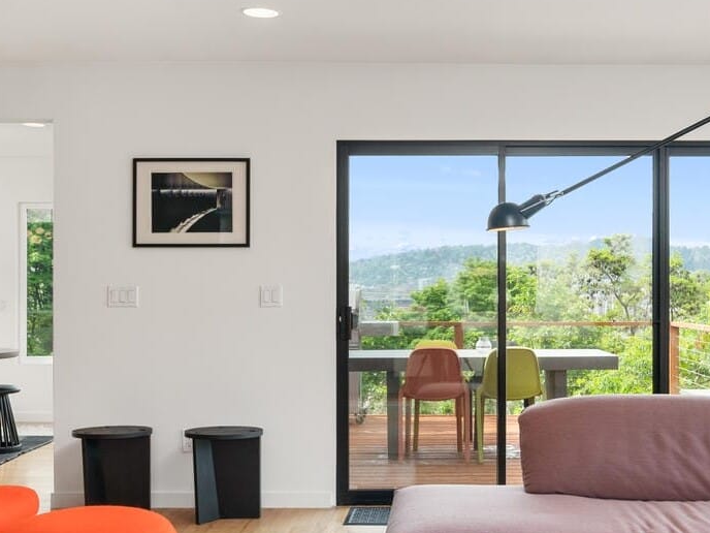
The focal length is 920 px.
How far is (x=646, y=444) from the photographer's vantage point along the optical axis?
11.0 feet

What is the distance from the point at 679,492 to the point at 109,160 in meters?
3.45

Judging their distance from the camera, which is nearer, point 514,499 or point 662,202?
point 514,499

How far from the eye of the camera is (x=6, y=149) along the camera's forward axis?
8096 mm

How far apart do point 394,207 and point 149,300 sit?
4.73 feet

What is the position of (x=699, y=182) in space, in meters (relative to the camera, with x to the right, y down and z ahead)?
(1.94, -0.48, 5.04)

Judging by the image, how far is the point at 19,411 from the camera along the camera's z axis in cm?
834

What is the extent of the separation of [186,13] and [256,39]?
488 mm

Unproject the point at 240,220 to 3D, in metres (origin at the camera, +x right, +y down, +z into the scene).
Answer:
(-0.61, -0.25, 5.08)

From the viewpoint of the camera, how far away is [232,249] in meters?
5.10

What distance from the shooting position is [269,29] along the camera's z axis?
442 cm

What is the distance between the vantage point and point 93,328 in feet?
16.9

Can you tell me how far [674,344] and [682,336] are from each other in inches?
2.6

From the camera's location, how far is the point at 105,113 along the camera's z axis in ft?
17.0

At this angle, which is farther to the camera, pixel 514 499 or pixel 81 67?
pixel 81 67

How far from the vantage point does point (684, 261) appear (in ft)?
16.4

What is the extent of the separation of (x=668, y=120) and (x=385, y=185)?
1.61 meters

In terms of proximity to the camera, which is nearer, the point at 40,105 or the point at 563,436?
the point at 563,436

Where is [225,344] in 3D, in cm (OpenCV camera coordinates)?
(-70, 43, 508)

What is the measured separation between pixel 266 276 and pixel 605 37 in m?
2.17

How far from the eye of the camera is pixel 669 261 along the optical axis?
502 centimetres
